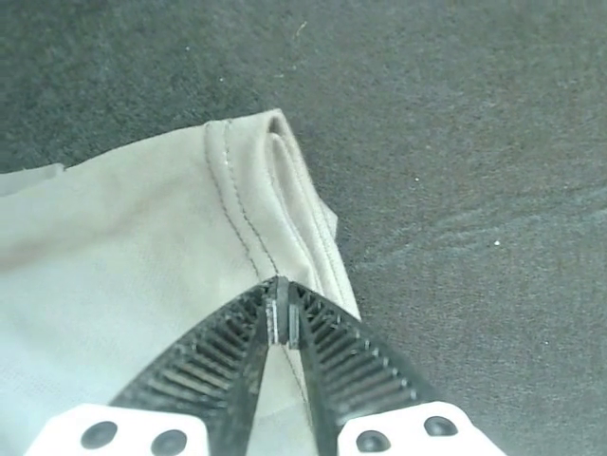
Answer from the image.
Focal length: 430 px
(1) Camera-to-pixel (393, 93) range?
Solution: Approximately 15 centimeters.
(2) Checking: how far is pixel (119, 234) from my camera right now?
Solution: Approximately 15 centimeters.
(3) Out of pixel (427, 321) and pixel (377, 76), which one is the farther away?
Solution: Pixel (427, 321).
